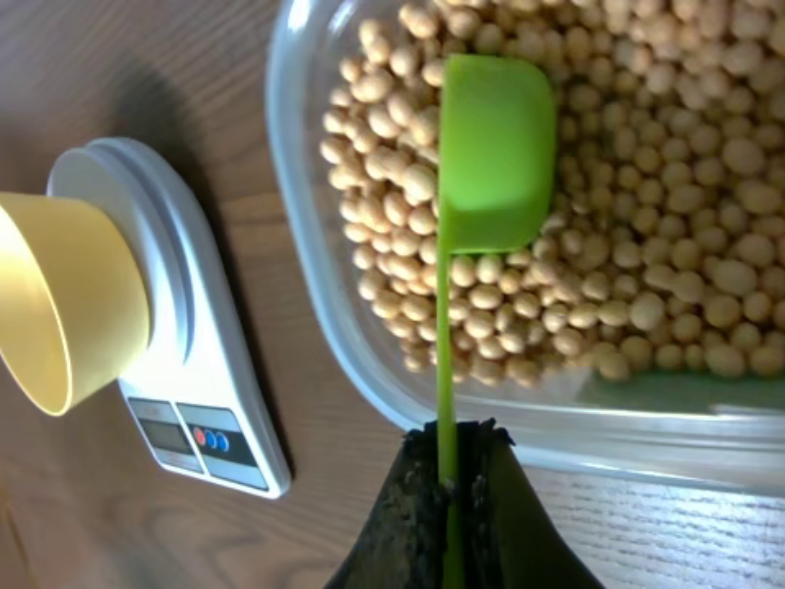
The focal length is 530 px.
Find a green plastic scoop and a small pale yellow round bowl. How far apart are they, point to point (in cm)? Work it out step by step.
Green plastic scoop: at (499, 107), depth: about 10.9 cm
Small pale yellow round bowl: at (53, 269), depth: about 23.4 cm
Offset in the image plane: about 18.6 cm
Depth offset = 23.4 - 10.9 = 12.5 cm
Distance = sqrt(offset in the image plane^2 + depth offset^2) = sqrt(18.6^2 + 12.5^2) = 22.4 cm
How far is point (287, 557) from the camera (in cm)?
34.3
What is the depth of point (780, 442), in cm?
8.8
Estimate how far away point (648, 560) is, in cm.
18.6
